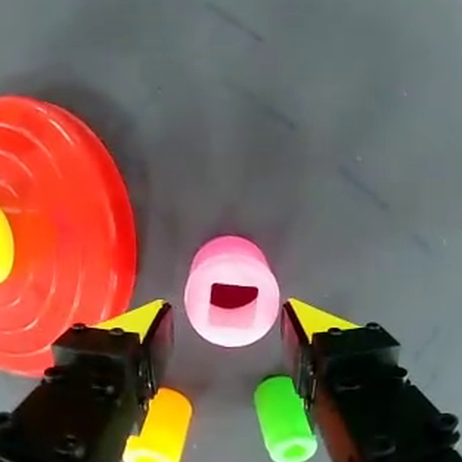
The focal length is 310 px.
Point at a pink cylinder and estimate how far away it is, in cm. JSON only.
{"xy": [232, 291], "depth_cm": 11.0}
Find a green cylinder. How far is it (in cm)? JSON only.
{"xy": [291, 445], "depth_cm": 10.7}
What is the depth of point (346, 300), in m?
0.164
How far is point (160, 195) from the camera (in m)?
0.162
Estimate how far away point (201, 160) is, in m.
0.164
